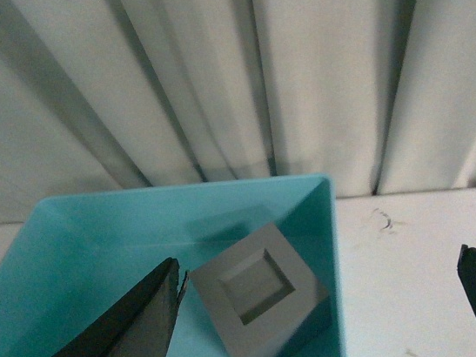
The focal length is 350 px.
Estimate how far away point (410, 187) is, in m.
0.421
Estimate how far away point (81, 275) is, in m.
0.417
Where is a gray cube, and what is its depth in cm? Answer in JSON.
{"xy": [268, 305], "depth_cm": 29.0}
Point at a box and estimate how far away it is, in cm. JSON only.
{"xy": [83, 247], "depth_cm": 42.6}
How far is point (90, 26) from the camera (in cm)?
24.8
